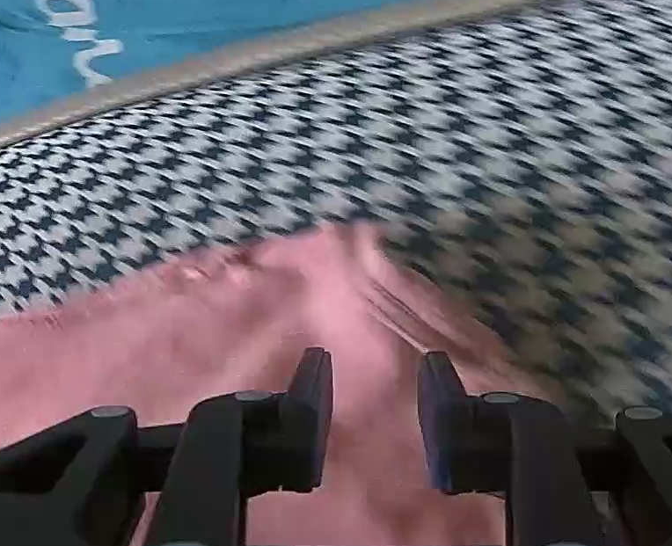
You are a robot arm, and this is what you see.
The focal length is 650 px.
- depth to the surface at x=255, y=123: 33 centimetres
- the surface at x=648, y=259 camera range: 22 centimetres
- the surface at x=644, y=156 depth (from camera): 25 centimetres
